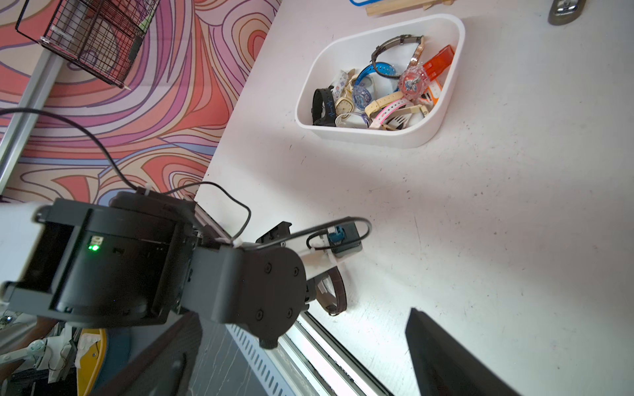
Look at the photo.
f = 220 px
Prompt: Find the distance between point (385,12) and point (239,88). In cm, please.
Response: ~50.4 centimetres.

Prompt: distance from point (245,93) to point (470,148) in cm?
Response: ~62.2 centimetres.

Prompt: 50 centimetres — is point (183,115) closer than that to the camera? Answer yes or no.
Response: No.

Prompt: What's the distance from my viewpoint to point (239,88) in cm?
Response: ~75.0 centimetres.

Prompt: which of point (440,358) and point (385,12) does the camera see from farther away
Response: Point (385,12).

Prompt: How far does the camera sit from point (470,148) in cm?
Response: ~28.7 centimetres.

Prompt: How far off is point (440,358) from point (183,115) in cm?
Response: ~77.9 centimetres.

